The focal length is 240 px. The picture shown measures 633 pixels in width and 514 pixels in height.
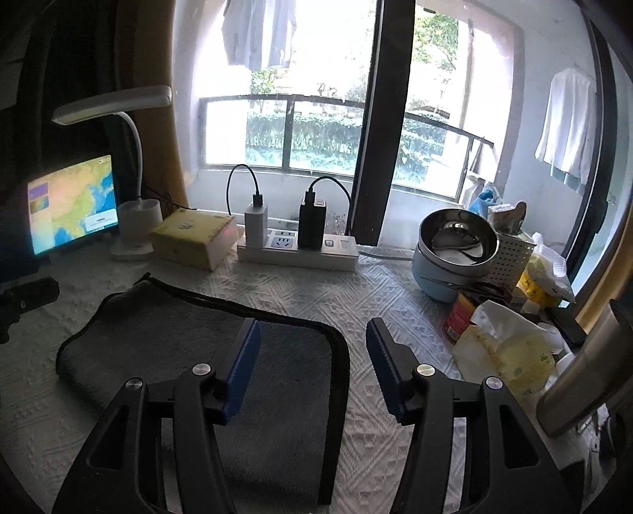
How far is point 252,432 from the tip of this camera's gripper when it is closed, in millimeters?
113

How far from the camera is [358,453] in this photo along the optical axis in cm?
15.1

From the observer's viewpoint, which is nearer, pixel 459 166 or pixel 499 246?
pixel 499 246

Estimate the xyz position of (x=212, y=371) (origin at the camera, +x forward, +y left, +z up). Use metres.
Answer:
(0.072, 0.035, -0.039)

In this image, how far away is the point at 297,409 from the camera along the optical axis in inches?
6.89

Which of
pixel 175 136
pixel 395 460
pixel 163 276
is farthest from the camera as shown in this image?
pixel 175 136

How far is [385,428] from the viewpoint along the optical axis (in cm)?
17.1

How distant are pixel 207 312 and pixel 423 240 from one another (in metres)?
0.29

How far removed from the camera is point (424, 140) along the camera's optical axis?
1.64 m

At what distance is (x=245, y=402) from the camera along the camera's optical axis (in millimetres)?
178

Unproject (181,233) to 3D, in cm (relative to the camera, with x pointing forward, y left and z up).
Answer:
(32.5, 19.7, 3.8)

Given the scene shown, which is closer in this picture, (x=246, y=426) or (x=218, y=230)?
(x=246, y=426)

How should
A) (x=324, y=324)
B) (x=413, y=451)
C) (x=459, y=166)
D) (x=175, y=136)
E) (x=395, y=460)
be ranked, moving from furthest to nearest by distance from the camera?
(x=459, y=166) > (x=175, y=136) > (x=324, y=324) > (x=395, y=460) > (x=413, y=451)

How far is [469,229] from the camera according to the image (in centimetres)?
30.5

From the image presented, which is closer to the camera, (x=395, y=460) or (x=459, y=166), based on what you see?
(x=395, y=460)

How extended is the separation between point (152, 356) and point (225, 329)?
89 millimetres

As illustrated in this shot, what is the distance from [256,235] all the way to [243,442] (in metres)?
0.28

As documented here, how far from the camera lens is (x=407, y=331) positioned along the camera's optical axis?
0.907 ft

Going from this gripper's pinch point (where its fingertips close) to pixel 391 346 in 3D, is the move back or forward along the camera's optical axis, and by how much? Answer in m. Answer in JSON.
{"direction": "back", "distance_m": 0.039}

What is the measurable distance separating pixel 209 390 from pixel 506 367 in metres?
0.25

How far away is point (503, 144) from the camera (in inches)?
54.68

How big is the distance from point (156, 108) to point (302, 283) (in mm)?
419

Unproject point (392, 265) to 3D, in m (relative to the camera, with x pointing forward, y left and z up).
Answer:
(0.405, -0.136, -0.012)

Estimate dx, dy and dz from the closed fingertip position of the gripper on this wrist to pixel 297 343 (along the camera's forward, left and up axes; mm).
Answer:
(114, 18, -52)

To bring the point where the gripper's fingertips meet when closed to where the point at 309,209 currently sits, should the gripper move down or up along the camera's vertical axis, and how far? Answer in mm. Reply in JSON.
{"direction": "up", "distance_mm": 106}

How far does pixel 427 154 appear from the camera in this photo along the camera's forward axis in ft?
5.58

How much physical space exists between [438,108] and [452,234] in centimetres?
175.0
